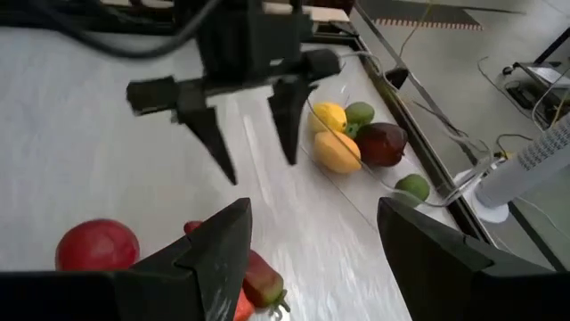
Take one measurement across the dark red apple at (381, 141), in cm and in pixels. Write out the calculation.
Actual size: about 6.5 cm
Edges: (381, 123), (381, 166)
Apparent size = 166 - 123 = 43 px
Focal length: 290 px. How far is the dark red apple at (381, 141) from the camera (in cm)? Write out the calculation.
Depth = focal length * actual size / apparent size = 290 * 6.5 / 43 = 43.8 cm
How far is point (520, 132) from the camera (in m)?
2.245
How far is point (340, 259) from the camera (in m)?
0.361
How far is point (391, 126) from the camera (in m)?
0.443
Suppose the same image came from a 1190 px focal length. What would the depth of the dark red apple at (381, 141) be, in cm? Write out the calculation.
Depth = focal length * actual size / apparent size = 1190 * 6.5 / 43 = 179.9 cm
